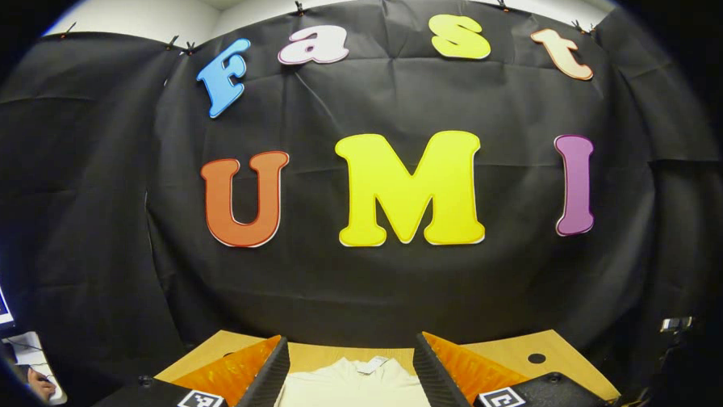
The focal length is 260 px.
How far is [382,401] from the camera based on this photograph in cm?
36.2

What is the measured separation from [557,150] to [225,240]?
965 mm

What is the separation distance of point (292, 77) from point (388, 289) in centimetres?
72.5

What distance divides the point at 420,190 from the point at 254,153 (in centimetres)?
46.3

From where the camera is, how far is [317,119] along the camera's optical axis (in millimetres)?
645

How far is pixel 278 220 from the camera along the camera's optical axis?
0.64 metres

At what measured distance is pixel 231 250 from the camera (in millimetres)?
669

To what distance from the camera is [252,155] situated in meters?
0.67

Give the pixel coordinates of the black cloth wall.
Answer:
(84, 177)

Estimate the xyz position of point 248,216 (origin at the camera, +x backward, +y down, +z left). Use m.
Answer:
(-0.663, 0.033, 0.312)

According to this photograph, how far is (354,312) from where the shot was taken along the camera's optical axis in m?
0.60

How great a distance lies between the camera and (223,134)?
2.278 feet

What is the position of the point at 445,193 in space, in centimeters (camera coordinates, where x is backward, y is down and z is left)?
(-57.0, -3.0, -19.3)

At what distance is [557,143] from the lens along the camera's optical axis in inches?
20.52

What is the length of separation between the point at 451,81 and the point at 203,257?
91.9cm
